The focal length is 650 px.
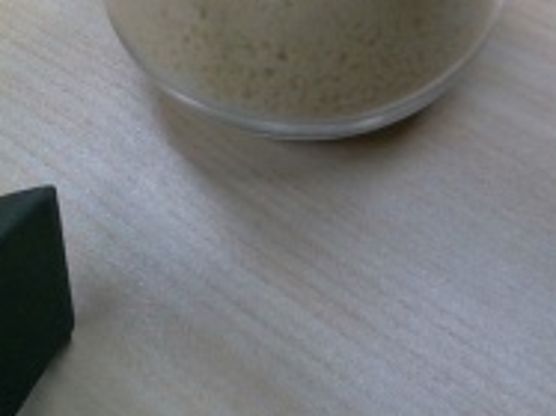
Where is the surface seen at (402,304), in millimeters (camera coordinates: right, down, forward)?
(22, 17, 115)

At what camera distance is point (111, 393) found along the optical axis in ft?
0.37

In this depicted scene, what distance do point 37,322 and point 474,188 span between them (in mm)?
81

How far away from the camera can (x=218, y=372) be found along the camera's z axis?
0.368 feet

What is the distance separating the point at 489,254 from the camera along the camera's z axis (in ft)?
0.39

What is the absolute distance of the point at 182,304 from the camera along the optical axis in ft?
0.39

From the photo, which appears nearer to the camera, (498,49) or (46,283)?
(46,283)

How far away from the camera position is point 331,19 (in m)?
0.10

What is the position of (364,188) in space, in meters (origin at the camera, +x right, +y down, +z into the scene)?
(0.017, -0.004, 0.125)

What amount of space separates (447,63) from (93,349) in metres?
0.08

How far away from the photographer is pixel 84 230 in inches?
4.96

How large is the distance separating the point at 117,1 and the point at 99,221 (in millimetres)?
41

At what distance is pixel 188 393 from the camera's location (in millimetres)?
111

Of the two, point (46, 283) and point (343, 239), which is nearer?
point (46, 283)

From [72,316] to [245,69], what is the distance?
53 mm

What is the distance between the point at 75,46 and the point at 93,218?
43 mm

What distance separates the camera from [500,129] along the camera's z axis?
129mm

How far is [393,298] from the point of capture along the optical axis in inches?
4.55

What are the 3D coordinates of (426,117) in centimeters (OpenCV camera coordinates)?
(3.1, -1.9, 13.1)
